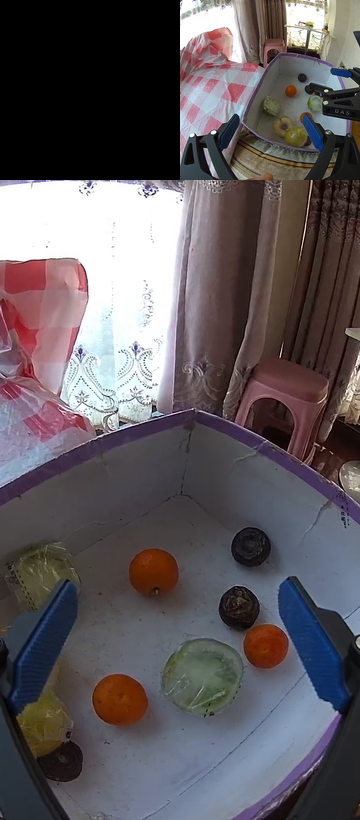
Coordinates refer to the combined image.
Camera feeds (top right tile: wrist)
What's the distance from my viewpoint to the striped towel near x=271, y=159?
11.8 centimetres
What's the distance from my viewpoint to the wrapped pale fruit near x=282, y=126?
22.3 centimetres
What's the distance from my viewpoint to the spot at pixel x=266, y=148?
14.8 centimetres
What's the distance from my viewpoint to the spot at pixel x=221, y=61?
28.6 centimetres
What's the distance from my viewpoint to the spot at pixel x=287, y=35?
136.1 centimetres
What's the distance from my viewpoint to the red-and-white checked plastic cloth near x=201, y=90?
22.7 centimetres
